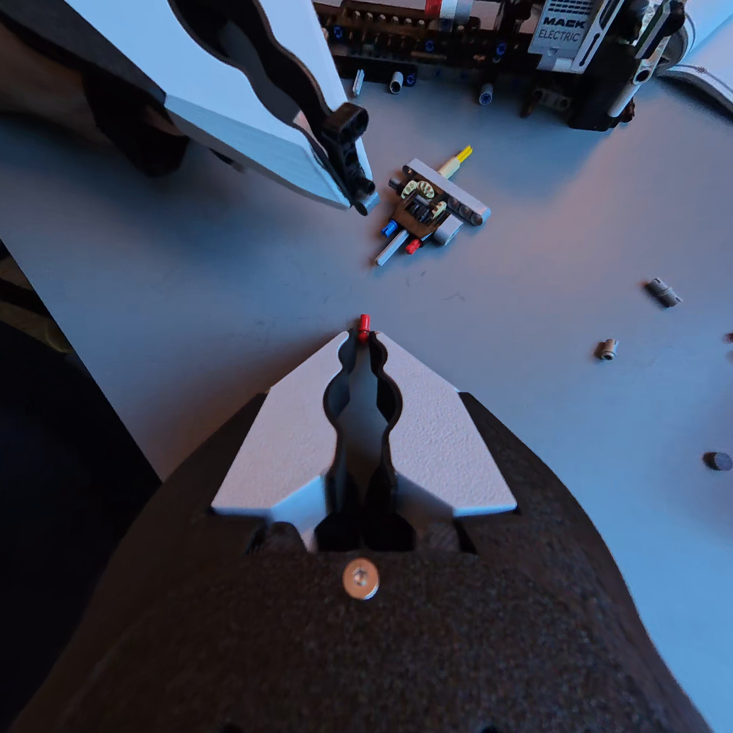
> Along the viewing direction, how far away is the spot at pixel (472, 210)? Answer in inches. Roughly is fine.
6 in
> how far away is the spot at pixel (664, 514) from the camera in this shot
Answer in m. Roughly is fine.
0.13 m
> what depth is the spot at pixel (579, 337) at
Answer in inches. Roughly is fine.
6 in
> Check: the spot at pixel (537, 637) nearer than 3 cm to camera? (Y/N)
N
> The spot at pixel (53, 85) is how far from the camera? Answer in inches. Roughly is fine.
5 in
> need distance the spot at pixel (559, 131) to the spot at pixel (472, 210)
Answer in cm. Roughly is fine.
9 cm
